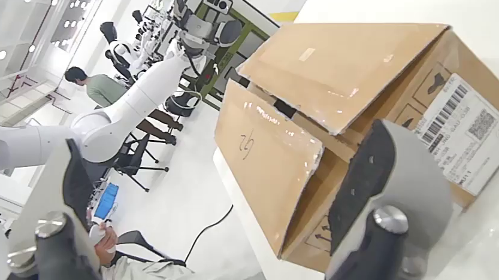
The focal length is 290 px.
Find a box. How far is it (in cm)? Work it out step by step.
Position in the image: (289, 135)
Edges: (240, 187), (480, 61)
Span in the image = √((480 − 240)² + (187 − 61)²) = 271 px
Physical span ≈ 28.1 cm
Distance from the camera = focal length × physical span / span in the image = 290 × 28.1 / 271 = 30.1 cm
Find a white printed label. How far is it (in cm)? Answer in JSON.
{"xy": [464, 133], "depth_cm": 24.3}
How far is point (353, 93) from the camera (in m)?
0.25
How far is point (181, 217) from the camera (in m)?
2.49
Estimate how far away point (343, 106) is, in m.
0.25
